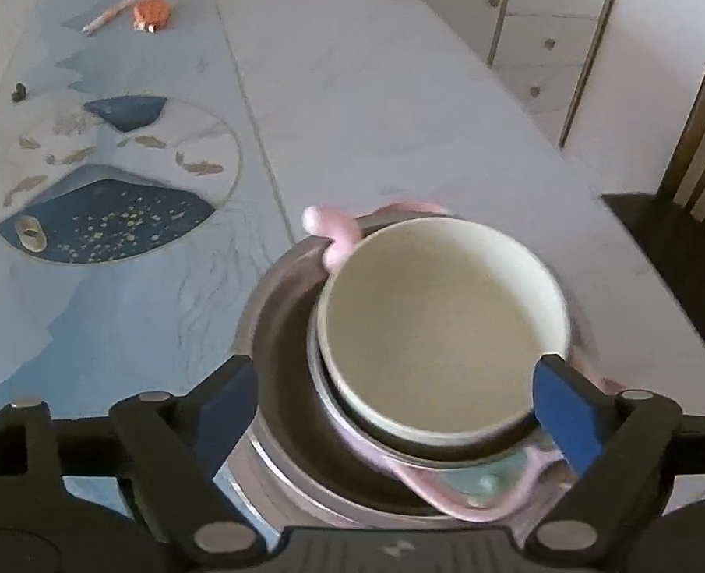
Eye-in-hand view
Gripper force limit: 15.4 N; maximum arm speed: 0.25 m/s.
Depth to the point seen at 479,487, please. A rough figure will do.
=> 23 cm.
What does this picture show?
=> A gripper with blue-padded fingers is positioned around a cream bowl nested inside metal containers with pink handles, on a pale table with a blue patterned covering.
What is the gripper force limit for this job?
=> The gripper force limit is 15.4 N.
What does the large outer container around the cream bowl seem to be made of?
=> Metal
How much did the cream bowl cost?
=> Can't tell from the photo.
